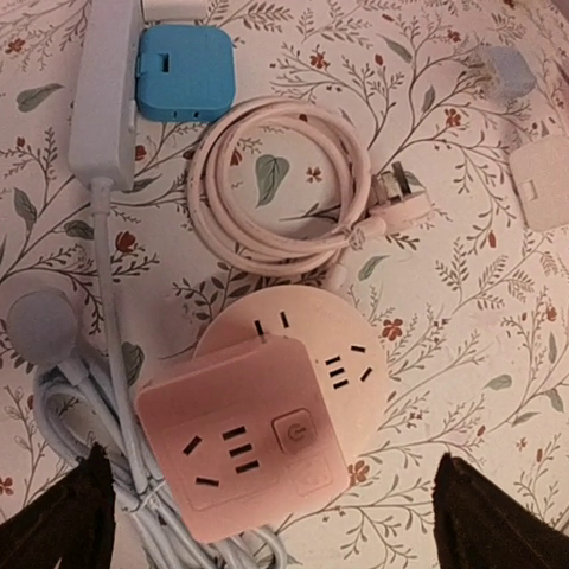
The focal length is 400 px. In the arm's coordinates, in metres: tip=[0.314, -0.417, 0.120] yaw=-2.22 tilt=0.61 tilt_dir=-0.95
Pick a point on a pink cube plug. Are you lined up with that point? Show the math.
Pink cube plug: pixel (248, 446)
Going straight down, the gripper lands at: (256, 452)
Error right in the picture ≈ -0.003 m
Error up in the picture ≈ 0.002 m
Picture right, in the arm's axes = (cos(yaw), sin(yaw)) = (cos(-2.22), sin(-2.22)) = (-0.605, -0.797)
Picture up, in the arm's axes = (-sin(yaw), cos(yaw)) = (0.797, -0.605)
Move = error right × picture right + error up × picture up = -0.003 × (-0.605, -0.797) + 0.002 × (0.797, -0.605) = (0.003, 0.001) m
Goal = tip + move = (0.314, -0.417) + (0.003, 0.001) = (0.317, -0.416) m
Distance to move = √(0.003² + 0.001²) = 0.003 m
Lined up (within 0.02 m)? 0.003 < 0.02, so yes
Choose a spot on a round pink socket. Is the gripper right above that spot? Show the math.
Round pink socket: pixel (343, 339)
Going straight down, the gripper lands at: (256, 452)
Error right in the picture ≈ 0.052 m
Error up in the picture ≈ 0.036 m
Picture right, in the arm's axes = (cos(yaw), sin(yaw)) = (cos(-2.22), sin(-2.22)) = (-0.605, -0.797)
Picture up, in the arm's axes = (-sin(yaw), cos(yaw)) = (0.797, -0.605)
Move = error right × picture right + error up × picture up = 0.052 × (-0.605, -0.797) + 0.036 × (0.797, -0.605) = (-0.003, -0.063) m
Goal = tip + move = (0.314, -0.417) + (-0.003, -0.063) = (0.311, -0.480) m
Distance to move = √((-0.003)² + (-0.063)²) = 0.063 m
Lined up (within 0.02 m)? 0.063 ≥ 0.02, so no
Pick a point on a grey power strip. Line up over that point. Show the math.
Grey power strip: pixel (104, 96)
Going straight down, the gripper lands at: (256, 452)
Error right in the picture ≈ -0.069 m
Error up in the picture ≈ 0.152 m
Picture right, in the arm's axes = (cos(yaw), sin(yaw)) = (cos(-2.22), sin(-2.22)) = (-0.605, -0.797)
Picture up, in the arm's axes = (-sin(yaw), cos(yaw)) = (0.797, -0.605)
Move = error right × picture right + error up × picture up = -0.069 × (-0.605, -0.797) + 0.152 × (0.797, -0.605) = (0.163, -0.037) m
Goal = tip + move = (0.314, -0.417) + (0.163, -0.037) = (0.477, -0.454) m
Distance to move = √(0.163² + (-0.037)²) = 0.167 m
Lined up before moving (within 0.02 m)? 0.167 ≥ 0.02, so no
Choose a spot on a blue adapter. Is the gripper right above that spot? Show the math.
Blue adapter: pixel (183, 74)
Going straight down, the gripper lands at: (256, 452)
Error right in the picture ≈ -0.032 m
Error up in the picture ≈ 0.183 m
Picture right, in the arm's axes = (cos(yaw), sin(yaw)) = (cos(-2.22), sin(-2.22)) = (-0.605, -0.797)
Picture up, in the arm's axes = (-sin(yaw), cos(yaw)) = (0.797, -0.605)
Move = error right × picture right + error up × picture up = -0.032 × (-0.605, -0.797) + 0.183 × (0.797, -0.605) = (0.165, -0.085) m
Goal = tip + move = (0.314, -0.417) + (0.165, -0.085) = (0.479, -0.502) m
Distance to move = √(0.165² + (-0.085)²) = 0.186 m
Lined up (within 0.02 m)? 0.186 ≥ 0.02, so no
